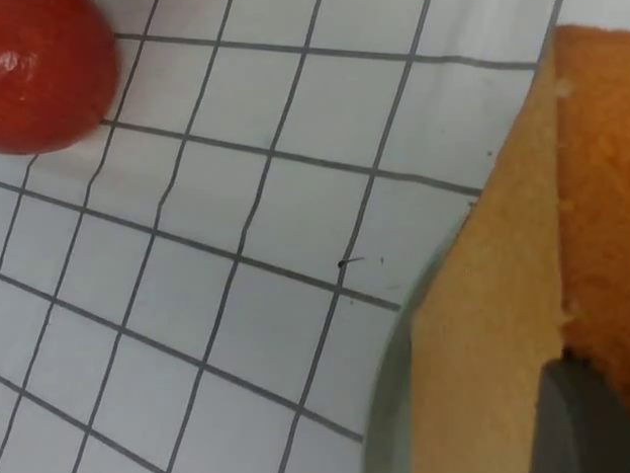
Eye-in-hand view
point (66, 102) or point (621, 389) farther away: Point (66, 102).
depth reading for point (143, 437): 335 mm.
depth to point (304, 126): 326 mm.
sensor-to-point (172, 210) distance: 355 mm.
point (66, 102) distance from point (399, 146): 144 mm.
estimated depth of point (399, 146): 299 mm.
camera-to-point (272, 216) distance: 324 mm.
